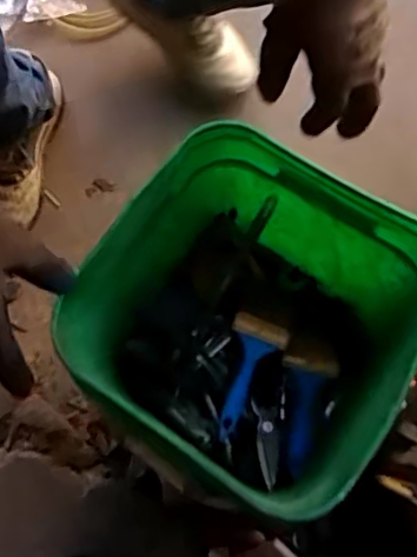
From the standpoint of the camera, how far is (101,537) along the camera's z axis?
87.6 centimetres

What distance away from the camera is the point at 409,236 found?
0.675 metres

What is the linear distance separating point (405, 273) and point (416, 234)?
0.096 metres

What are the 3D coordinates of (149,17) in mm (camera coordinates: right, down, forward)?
(-90, -394, 934)

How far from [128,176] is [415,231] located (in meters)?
0.488

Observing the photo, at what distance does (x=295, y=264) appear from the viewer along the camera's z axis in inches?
36.32

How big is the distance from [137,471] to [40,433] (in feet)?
0.431

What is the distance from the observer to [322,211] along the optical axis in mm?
745

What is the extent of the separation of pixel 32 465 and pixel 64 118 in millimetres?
493

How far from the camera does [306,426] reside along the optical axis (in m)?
0.885

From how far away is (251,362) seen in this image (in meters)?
0.864

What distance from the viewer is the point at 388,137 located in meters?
1.029

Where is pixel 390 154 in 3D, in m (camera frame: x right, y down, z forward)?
(0.287, -0.197, 1.022)

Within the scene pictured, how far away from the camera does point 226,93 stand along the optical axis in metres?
0.987

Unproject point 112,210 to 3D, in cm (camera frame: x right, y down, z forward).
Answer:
(-14.8, -10.9, 101.1)

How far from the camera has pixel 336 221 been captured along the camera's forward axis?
75.2 centimetres

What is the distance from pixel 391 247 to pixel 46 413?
1.650 ft
